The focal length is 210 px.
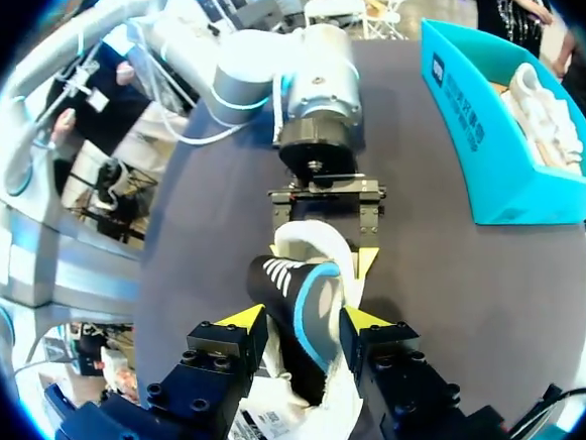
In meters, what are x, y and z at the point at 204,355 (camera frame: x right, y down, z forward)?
(-0.039, 0.057, 0.071)

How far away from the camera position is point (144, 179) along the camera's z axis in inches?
73.14

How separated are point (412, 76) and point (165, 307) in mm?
691

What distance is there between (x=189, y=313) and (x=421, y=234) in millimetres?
374

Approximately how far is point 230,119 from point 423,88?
1.237ft

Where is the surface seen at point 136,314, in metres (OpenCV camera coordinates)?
(-0.368, 0.212, 0.359)

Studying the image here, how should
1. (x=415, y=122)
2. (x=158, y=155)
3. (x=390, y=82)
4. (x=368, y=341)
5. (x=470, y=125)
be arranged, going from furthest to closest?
(x=158, y=155), (x=390, y=82), (x=415, y=122), (x=470, y=125), (x=368, y=341)

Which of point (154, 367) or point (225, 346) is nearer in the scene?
point (225, 346)

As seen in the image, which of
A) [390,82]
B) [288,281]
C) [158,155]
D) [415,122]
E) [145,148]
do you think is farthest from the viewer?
[158,155]

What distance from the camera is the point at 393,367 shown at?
5.9 centimetres

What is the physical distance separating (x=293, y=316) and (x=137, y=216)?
233.9cm

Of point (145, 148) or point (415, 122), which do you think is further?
point (145, 148)

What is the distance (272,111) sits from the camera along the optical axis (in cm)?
41.1

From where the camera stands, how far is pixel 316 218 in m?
0.288

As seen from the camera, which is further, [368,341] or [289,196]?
[289,196]

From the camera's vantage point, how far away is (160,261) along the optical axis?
374 mm

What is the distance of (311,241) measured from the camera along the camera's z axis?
6.33 inches

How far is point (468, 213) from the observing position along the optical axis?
0.212m

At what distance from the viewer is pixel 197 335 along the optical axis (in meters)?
0.077

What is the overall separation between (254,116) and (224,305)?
1.040 ft

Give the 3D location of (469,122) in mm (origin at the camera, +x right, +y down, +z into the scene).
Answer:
(227, -132, 183)

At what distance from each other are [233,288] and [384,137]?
32.7 centimetres

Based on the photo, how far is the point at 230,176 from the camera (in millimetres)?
378
